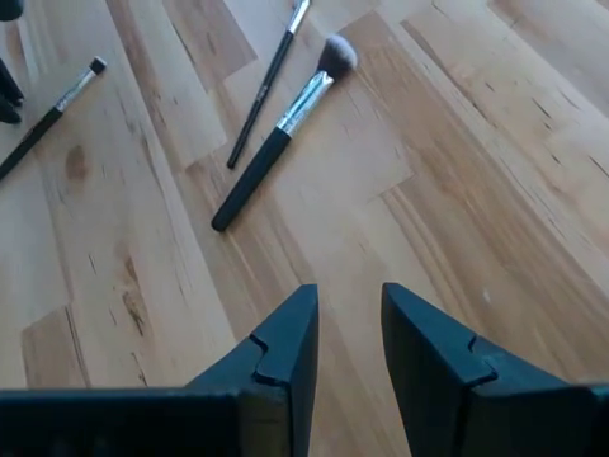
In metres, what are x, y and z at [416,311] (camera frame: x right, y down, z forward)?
(0.023, 0.017, 0.085)

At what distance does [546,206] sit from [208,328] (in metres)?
0.182

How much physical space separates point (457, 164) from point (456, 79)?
5.4 centimetres

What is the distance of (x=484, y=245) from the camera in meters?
0.196

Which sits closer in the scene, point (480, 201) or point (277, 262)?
point (480, 201)

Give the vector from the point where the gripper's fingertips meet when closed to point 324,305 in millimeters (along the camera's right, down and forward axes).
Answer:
(-3, 20, 101)

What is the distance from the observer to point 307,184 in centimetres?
23.7

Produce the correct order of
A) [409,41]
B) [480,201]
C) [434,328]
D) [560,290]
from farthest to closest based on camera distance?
[409,41], [480,201], [560,290], [434,328]

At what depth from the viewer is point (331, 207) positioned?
8.95 inches

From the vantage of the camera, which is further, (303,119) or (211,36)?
(211,36)

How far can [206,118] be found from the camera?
10.92 inches

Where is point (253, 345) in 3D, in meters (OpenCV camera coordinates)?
(-0.009, 0.020, 0.072)

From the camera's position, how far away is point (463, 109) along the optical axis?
0.224 meters

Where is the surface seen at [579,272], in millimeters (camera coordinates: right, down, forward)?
(123, 20, 180)

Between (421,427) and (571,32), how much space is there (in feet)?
0.785

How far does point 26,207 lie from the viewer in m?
0.299

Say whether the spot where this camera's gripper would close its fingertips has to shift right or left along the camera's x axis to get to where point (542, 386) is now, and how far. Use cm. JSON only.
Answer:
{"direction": "right", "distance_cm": 2.0}

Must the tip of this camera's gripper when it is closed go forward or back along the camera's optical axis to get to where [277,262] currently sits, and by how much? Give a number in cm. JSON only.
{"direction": "forward", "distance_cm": 11.7}

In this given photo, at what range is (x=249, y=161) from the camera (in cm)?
25.5

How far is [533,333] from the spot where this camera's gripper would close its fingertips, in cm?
11.4

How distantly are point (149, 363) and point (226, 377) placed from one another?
0.189 meters

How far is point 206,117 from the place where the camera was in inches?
10.94

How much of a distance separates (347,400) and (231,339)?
0.068m

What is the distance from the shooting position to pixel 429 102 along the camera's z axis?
0.232 m

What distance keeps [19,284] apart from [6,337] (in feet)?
0.110

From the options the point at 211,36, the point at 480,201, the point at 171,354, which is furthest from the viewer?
the point at 211,36

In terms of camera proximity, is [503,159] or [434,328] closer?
[434,328]
